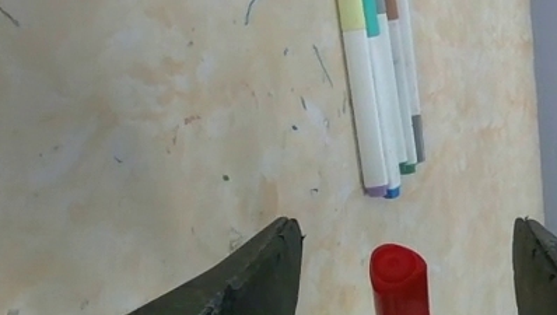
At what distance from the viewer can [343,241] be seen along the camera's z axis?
32.1 cm

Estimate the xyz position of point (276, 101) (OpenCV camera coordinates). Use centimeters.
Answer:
(0.0, -2.5, 28.0)

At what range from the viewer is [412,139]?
354mm

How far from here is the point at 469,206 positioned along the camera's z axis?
17.87 inches

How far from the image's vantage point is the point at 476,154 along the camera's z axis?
464mm

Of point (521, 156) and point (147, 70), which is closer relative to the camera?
point (147, 70)

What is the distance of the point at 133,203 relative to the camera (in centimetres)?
22.2

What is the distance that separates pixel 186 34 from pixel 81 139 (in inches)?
2.31

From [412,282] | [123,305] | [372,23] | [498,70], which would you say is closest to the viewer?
[412,282]

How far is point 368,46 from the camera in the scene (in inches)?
12.63

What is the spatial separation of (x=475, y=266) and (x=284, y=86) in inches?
10.47

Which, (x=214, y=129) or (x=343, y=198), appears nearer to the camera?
(x=214, y=129)

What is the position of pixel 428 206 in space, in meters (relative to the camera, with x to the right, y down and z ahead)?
(0.102, 0.033, 0.401)

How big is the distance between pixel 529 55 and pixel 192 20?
1.456ft

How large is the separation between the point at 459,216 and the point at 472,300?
7.4 cm

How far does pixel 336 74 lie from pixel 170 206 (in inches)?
4.82

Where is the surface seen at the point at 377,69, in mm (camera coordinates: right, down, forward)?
(54, -48, 328)

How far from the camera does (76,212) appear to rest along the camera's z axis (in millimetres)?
207

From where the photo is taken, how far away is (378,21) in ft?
1.079

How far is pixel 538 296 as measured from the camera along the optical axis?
109 millimetres

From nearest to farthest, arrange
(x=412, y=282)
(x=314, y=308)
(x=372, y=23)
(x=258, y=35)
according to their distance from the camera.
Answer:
(x=412, y=282) < (x=258, y=35) < (x=314, y=308) < (x=372, y=23)

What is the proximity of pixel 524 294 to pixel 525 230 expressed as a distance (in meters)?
0.014

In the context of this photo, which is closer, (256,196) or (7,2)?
(7,2)
